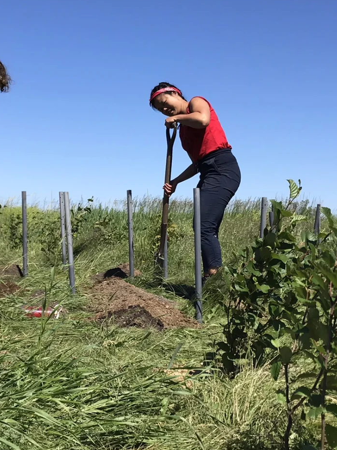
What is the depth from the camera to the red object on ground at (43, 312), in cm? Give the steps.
Edge pixels: (24, 312), (63, 311)
Real size parallel to the image plane ≈ 27.3 cm
Apparent size = √((63 - 24)² + (312 - 311)²) = 39 px
Focal length ≈ 570 px
Distance from the camera = focal length × real size / apparent size = 570 × 27.3 / 39 = 399.0 cm
